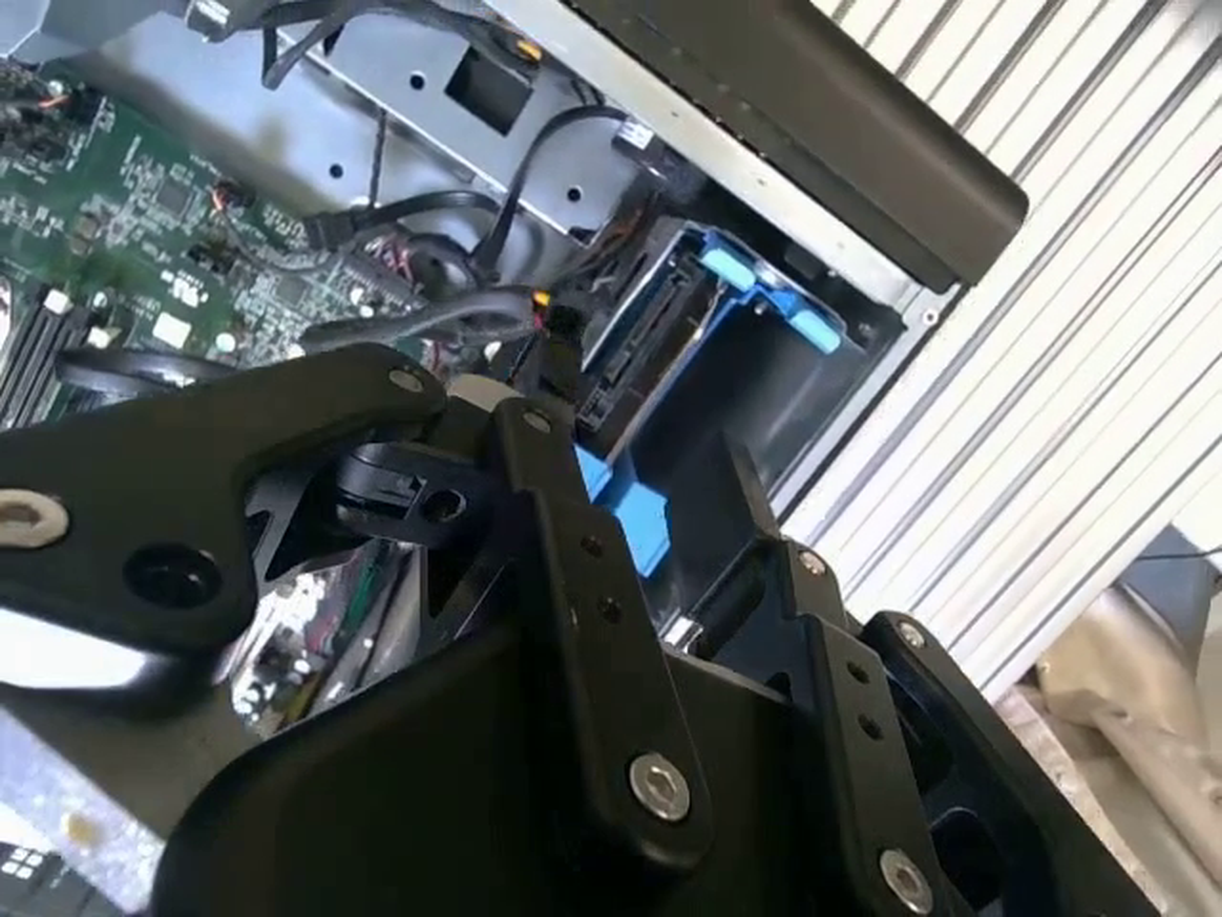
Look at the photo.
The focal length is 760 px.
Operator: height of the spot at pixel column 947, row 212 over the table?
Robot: Around 16.4 cm
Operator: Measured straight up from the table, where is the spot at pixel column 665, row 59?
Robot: Around 16.1 cm
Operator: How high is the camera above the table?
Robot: Around 36.4 cm
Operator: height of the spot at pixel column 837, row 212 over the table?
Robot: Around 16.3 cm
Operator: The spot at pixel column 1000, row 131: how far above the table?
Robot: Around 0.0 cm
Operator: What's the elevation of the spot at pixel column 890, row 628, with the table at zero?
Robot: Around 27.1 cm
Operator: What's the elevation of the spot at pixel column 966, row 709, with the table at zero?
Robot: Around 28.6 cm
